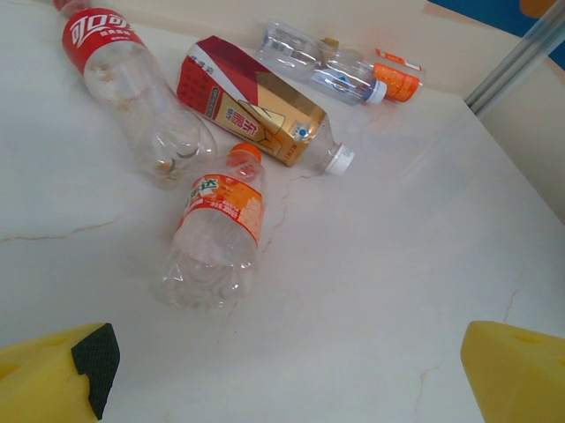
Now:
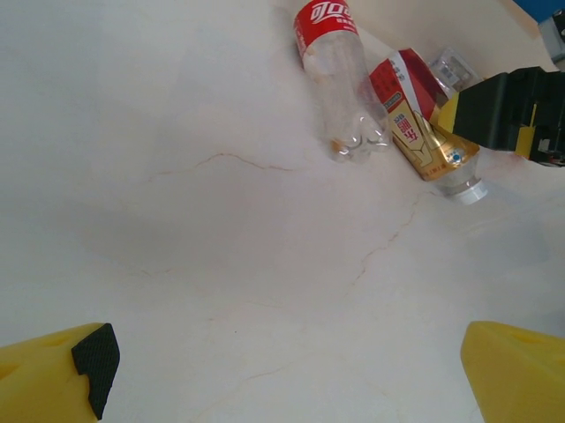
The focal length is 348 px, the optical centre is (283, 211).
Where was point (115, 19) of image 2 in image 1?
out of view
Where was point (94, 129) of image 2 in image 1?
out of view
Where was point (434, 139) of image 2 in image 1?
[273, 122]
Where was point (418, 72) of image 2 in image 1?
[229, 58]
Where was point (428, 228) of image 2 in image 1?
[309, 217]
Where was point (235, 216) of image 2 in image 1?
[29, 317]
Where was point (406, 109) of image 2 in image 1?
[231, 102]
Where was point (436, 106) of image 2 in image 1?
[259, 87]
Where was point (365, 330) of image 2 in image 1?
[255, 376]
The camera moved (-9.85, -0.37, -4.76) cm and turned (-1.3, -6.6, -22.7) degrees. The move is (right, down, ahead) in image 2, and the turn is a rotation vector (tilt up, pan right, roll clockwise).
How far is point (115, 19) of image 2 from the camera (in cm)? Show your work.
Match in image 1: out of view, so can't triangulate
Estimated depth ≈ 27.9 cm
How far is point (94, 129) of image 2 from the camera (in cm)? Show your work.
Match in image 1: out of view, so can't triangulate
Estimated depth ≈ 23.5 cm
